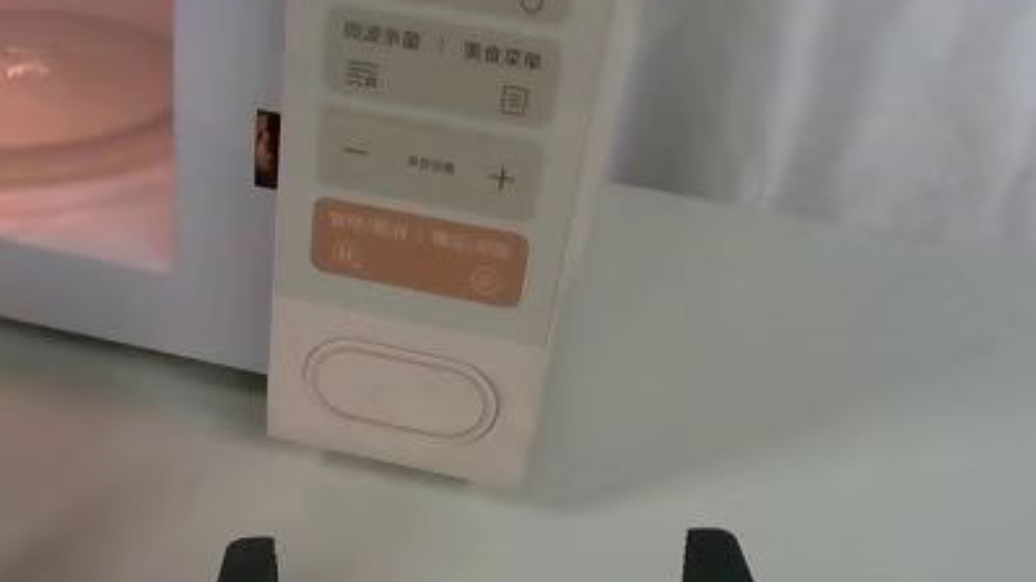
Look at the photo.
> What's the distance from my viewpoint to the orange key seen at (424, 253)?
Approximately 27.7 centimeters.
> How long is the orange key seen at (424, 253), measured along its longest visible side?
Approximately 5.9 centimeters.
